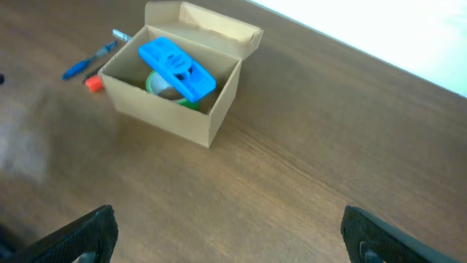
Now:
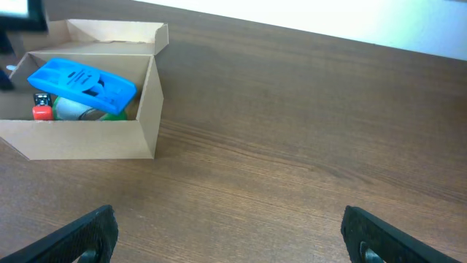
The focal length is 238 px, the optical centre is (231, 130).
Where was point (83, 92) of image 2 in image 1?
[174, 75]
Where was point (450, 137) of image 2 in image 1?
out of view
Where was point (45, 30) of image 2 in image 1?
moved
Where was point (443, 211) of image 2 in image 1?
out of view
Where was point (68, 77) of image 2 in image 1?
[168, 58]
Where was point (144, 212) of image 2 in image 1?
[193, 192]
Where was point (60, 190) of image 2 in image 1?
[133, 150]
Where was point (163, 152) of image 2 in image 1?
[221, 144]
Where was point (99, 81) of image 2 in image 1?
[189, 69]
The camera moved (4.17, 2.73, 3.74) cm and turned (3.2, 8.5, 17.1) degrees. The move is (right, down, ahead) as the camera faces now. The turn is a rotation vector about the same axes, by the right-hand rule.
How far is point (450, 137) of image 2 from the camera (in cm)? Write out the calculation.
In image 1: out of view, so can't triangulate
Depth by eye ~ 45.0 cm
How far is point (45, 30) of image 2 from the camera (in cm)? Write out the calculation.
In image 1: it moved, so can't triangulate
Depth by eye ~ 24.2 cm
